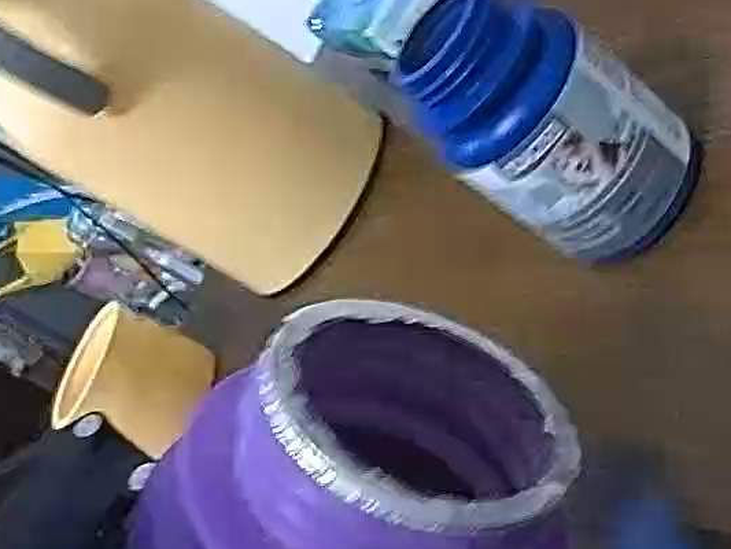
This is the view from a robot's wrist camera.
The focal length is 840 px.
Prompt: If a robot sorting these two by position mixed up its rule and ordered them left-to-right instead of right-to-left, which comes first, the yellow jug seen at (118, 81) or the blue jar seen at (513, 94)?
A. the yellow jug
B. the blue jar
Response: A

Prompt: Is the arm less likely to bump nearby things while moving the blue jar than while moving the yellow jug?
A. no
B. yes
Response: B

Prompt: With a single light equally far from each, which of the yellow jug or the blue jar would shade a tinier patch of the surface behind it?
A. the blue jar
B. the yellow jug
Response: A

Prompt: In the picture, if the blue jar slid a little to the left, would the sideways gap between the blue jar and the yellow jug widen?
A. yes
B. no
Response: B

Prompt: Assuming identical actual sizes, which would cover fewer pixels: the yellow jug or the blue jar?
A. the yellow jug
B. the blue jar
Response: A

